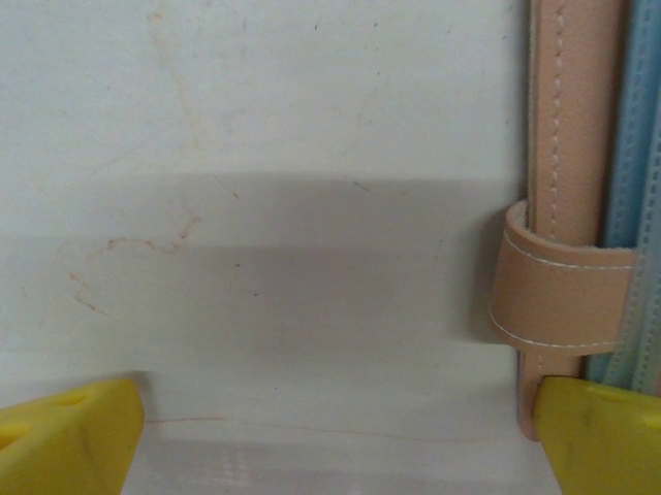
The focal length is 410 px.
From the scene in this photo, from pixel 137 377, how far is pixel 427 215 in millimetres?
79

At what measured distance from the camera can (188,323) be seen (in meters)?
0.091

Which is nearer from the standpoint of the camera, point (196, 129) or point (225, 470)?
point (196, 129)

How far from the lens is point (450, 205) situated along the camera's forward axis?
0.250 ft

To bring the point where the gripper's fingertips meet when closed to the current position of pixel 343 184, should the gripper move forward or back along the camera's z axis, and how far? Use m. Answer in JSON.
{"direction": "back", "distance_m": 0.018}

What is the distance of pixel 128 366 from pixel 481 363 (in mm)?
83

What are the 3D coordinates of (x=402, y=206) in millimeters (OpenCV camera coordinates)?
(13, -8, 77)

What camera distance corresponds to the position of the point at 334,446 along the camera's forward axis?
10.5 centimetres

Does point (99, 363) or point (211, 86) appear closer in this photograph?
point (211, 86)

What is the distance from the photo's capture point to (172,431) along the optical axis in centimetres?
10.6

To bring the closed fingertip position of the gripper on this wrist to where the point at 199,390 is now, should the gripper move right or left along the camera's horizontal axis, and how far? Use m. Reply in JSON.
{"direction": "left", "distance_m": 0.034}

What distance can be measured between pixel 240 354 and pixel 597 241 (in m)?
0.076

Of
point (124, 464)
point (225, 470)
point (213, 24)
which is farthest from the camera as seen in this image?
point (225, 470)

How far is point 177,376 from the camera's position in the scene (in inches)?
3.86

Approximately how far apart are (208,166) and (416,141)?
3.9 cm

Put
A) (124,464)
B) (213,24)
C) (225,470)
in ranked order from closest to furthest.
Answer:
(213,24) → (124,464) → (225,470)

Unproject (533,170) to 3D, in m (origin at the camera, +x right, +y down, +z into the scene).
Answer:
(0.034, -0.013, 0.067)

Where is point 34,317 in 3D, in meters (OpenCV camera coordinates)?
(-0.069, 0.016, 0.093)

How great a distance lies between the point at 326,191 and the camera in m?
0.077

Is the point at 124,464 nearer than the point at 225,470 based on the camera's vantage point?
Yes

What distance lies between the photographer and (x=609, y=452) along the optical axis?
0.070 metres

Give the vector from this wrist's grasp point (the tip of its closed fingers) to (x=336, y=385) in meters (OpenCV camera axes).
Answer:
(0.000, -0.002, 0.003)

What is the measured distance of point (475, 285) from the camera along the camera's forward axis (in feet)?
0.272

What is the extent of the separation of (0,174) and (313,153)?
62 mm

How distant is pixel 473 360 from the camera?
0.297 feet

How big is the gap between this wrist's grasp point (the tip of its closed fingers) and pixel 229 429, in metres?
0.032

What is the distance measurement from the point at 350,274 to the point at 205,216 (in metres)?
0.031
